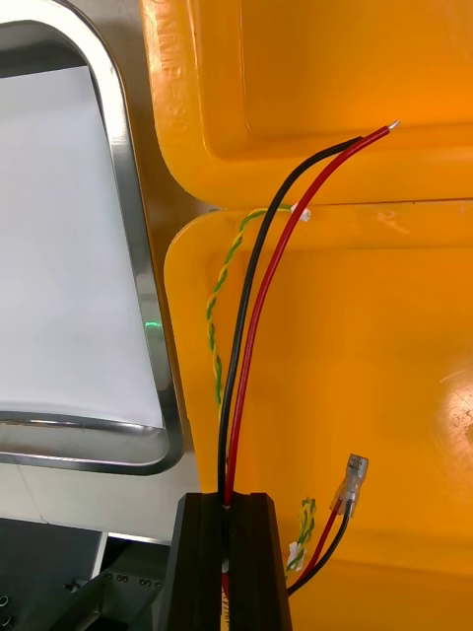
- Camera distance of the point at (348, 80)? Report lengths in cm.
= 16.5
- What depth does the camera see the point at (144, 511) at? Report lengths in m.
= 0.325
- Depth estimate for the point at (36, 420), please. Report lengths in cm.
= 28.9
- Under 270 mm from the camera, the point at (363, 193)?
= yes
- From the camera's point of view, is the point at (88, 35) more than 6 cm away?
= yes
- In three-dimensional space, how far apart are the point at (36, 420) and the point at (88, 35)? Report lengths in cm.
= 25.0
